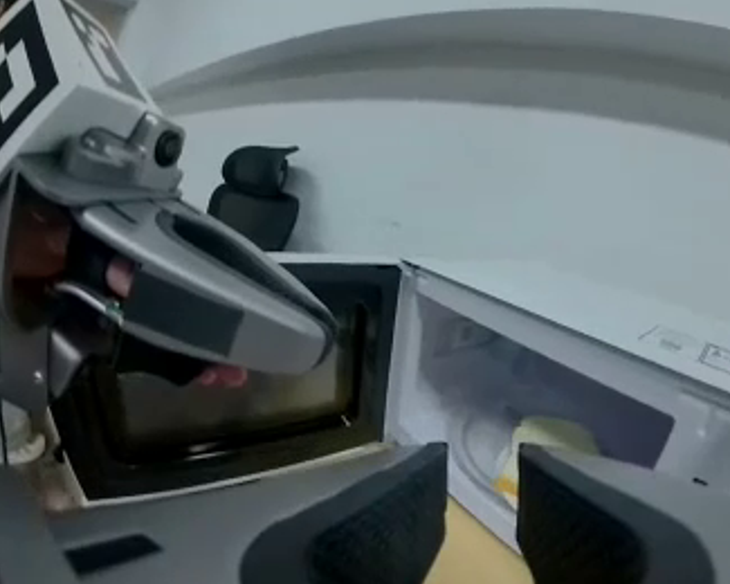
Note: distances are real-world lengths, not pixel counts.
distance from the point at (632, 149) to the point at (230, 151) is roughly 161.5 centimeters
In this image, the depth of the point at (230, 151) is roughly 156.4 centimeters.
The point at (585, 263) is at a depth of 63.1 centimeters.
